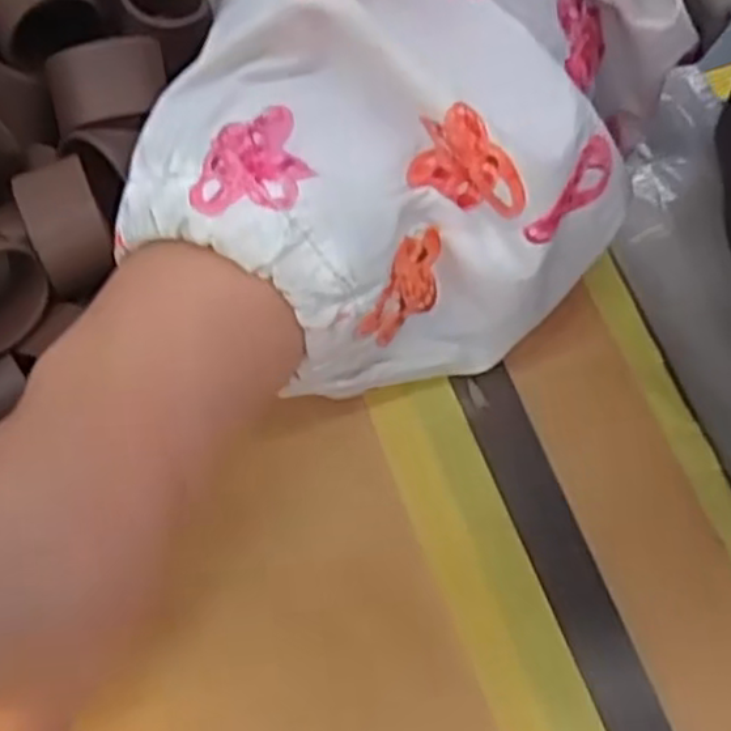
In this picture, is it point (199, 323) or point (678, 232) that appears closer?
point (199, 323)

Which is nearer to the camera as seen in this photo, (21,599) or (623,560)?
(21,599)

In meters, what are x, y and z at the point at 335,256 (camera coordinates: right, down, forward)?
(-0.007, -0.023, 0.195)

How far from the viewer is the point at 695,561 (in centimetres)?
24.3

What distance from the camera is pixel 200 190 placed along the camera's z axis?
0.20m

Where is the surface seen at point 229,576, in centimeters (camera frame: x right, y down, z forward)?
(-3.4, 5.3, 22.1)

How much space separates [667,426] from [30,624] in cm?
17.8

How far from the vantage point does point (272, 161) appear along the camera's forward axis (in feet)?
0.64

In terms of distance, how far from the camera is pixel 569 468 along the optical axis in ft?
0.83

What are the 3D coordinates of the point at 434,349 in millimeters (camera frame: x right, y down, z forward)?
(17, -3, 238)

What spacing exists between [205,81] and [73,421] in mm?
83

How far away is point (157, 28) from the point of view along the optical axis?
0.24 meters

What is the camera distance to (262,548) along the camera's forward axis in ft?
0.74

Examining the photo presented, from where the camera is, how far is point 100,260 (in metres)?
0.22

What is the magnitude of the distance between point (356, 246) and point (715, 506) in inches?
4.95

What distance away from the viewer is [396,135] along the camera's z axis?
21.0cm

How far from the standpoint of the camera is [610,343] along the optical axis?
10.53 inches

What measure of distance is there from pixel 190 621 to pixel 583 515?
10.8 cm

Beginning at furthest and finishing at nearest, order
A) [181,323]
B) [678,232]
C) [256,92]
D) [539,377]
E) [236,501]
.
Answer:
[678,232] → [539,377] → [236,501] → [256,92] → [181,323]

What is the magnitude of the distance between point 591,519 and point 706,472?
0.111 ft

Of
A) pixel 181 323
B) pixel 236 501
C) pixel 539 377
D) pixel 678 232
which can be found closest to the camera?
pixel 181 323

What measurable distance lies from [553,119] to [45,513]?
0.447 feet

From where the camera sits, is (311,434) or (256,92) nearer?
(256,92)
